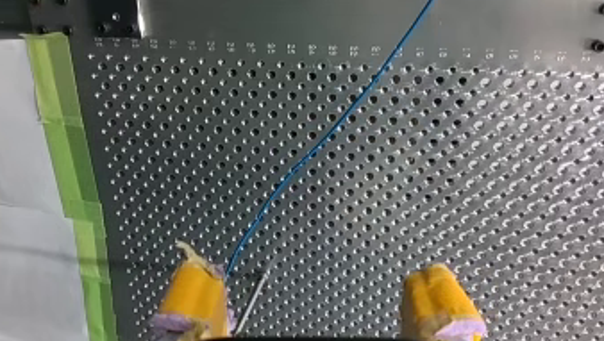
### Checking: how far is the point at 419,249 from my camera right now, in inches? A rough figure will do. Digits only.
22

### I'd like the distance from the camera to the point at 520,300. In inches, please. A rough figure will do. Digits only.
22

### For this image, determine the depth of the point at 427,129. In inches, please. A rough figure will do. Digits only.
20

### How much distance separates the camera from the point at 297,216, in inches? A rough figure will do. Digits only.
23

